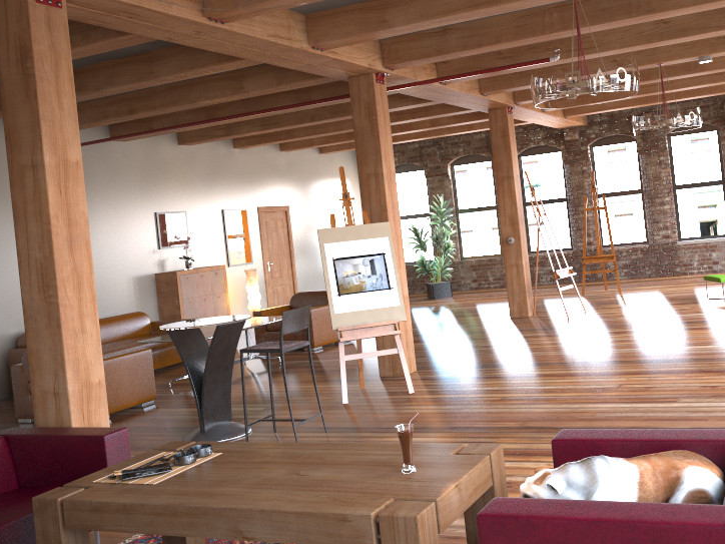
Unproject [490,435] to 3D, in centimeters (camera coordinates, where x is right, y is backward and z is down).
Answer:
(89, -620, 113)

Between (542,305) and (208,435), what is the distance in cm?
852

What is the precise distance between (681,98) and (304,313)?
10.1m

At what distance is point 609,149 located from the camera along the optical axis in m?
17.1

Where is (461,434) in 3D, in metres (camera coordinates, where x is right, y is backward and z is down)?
(0.70, -6.33, 1.14)

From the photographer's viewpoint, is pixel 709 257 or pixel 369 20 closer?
pixel 369 20

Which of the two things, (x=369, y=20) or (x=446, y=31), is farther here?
(x=446, y=31)

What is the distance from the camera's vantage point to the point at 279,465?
382cm

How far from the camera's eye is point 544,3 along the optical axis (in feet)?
22.3

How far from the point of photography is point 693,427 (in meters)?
5.80

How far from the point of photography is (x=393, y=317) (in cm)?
816

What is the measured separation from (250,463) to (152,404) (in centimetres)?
539

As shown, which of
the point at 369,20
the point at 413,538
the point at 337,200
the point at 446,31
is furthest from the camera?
the point at 337,200

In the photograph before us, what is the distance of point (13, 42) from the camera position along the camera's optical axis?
504 centimetres

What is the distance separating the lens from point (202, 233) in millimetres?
14091

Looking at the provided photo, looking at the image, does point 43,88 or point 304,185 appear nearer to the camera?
point 43,88

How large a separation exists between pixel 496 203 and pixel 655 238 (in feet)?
10.8

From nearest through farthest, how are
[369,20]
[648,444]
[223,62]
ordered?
[648,444] → [369,20] → [223,62]

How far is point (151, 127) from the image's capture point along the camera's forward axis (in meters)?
12.0

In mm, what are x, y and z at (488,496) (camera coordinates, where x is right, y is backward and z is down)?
(512, -3645, 909)

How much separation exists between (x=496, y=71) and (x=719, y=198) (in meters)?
8.82

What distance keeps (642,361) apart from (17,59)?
6.05 meters

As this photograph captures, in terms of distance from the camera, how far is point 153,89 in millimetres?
10124
